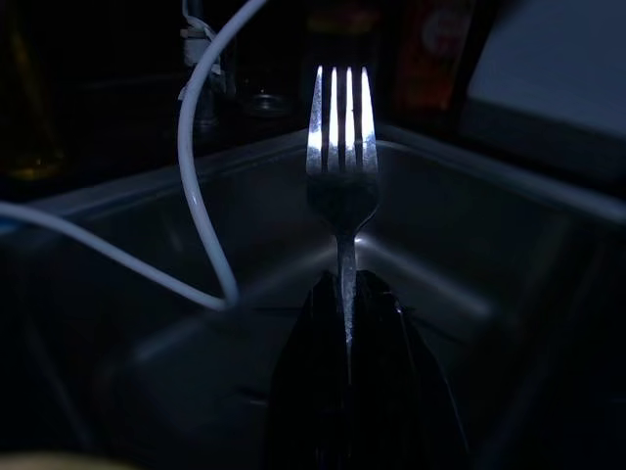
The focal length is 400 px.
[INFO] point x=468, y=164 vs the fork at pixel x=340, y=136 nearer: fork at pixel x=340, y=136
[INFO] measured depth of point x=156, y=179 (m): 0.406
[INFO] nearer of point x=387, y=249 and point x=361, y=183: point x=361, y=183
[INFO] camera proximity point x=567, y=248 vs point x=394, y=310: point x=394, y=310
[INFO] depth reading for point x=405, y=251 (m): 0.624
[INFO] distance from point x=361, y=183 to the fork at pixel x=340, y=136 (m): 0.019
